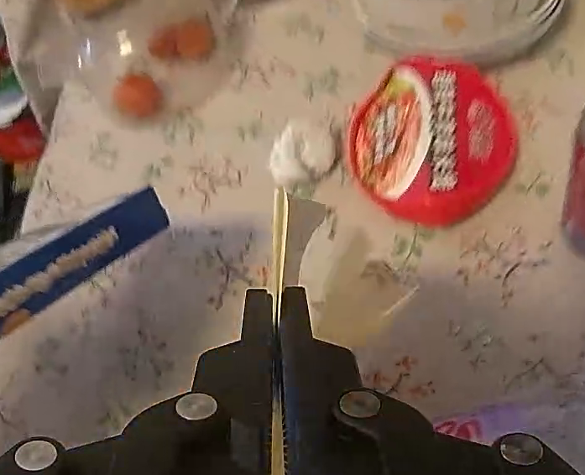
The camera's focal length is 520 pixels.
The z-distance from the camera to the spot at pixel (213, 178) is 14.9 inches.
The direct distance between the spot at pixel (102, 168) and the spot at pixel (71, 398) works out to 8.0 inches.
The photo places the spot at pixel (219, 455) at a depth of 3.1 inches.
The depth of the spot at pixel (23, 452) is 2.7 inches.
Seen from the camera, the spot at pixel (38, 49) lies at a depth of 24.2 inches.
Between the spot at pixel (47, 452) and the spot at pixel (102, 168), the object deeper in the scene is the spot at pixel (102, 168).
